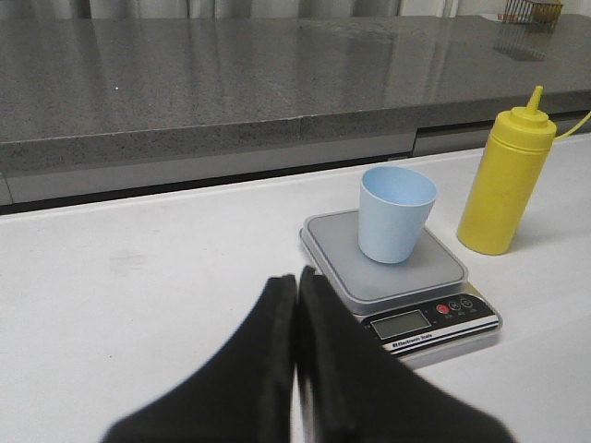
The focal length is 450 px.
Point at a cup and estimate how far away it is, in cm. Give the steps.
Location: (394, 215)
Opposite edges: (370, 258), (406, 168)
Apparent size = sqrt((406 - 370)^2 + (258 - 168)^2) = 97 px
Physical size: about 10.1 cm
Depth = focal length * physical size / apparent size = 450 * 10.1 / 97 = 46.9 cm
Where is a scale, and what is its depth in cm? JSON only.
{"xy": [406, 287], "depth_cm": 44.9}
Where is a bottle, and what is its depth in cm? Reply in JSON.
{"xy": [505, 180], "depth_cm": 49.6}
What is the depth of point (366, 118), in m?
0.679
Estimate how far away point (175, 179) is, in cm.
62.7
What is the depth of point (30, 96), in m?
0.629
